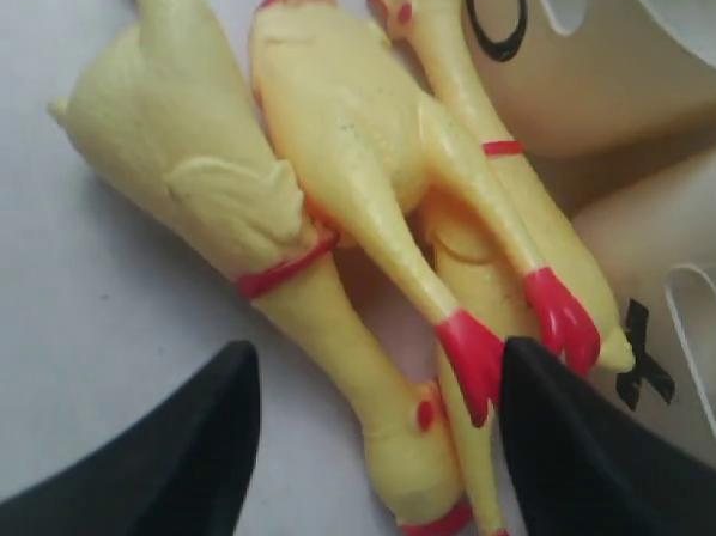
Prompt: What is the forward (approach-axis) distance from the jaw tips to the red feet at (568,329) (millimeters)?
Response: 92 mm

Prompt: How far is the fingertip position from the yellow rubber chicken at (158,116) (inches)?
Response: 5.8 in

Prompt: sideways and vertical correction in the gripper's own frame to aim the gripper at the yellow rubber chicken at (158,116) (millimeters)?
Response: Left by 80 mm, up by 33 mm

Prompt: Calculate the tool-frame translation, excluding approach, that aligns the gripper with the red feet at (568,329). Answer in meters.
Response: Right by 0.072 m, down by 0.043 m

